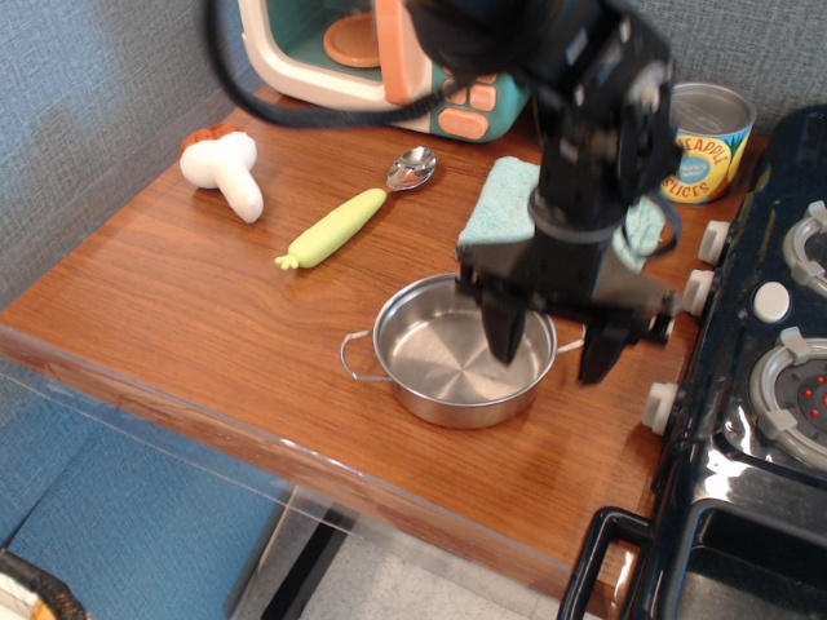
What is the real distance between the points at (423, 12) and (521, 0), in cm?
3.0
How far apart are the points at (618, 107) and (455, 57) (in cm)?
6.8
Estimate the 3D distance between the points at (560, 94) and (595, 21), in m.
0.023
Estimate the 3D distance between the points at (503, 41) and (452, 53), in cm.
1.5
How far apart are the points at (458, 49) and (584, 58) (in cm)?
5.3
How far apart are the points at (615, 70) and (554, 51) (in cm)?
2.6
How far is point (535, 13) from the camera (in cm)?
19.5
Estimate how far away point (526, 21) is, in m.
0.195
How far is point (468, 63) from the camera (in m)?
0.214
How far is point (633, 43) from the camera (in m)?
0.240
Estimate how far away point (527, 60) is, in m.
0.204
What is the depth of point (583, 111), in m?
0.247
